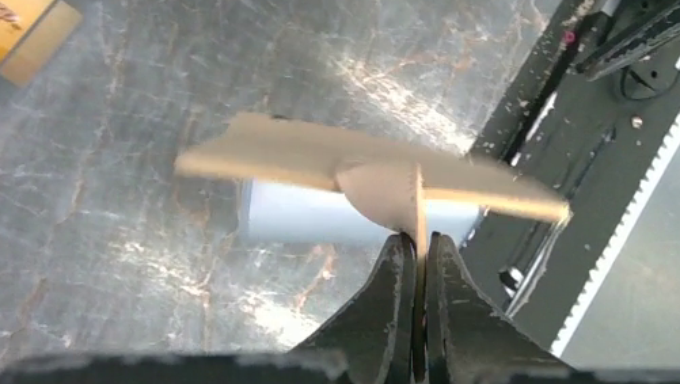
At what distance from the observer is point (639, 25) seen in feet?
0.397

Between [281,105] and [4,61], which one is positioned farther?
[281,105]

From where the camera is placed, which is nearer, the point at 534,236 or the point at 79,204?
the point at 79,204

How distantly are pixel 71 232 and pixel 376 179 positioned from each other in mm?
294

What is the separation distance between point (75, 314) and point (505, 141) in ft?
1.020

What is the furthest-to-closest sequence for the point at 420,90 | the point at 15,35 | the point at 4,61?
1. the point at 420,90
2. the point at 15,35
3. the point at 4,61

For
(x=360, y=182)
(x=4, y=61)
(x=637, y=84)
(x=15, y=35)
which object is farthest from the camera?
(x=637, y=84)

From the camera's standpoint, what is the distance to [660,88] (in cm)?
44.8

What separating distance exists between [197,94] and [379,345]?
330mm

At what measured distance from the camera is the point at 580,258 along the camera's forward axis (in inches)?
17.96

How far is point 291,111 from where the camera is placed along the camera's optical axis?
39.8 centimetres

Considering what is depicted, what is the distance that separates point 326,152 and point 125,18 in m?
0.259

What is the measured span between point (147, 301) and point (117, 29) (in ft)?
0.555

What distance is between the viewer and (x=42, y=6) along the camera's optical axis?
1.173 ft

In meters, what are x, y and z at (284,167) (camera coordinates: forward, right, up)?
(0.155, -0.014, 0.006)

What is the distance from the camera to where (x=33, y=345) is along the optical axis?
1.265ft

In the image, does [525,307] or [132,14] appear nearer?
[132,14]

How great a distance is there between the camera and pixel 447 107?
0.420 meters

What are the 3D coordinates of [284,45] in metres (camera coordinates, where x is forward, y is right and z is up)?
(0.392, -0.035, 0.096)

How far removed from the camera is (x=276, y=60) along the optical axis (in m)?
0.392

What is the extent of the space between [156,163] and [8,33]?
105 mm

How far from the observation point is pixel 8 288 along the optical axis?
0.379 meters

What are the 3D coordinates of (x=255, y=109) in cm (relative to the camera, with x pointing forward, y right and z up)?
(39.3, -5.3, 5.4)
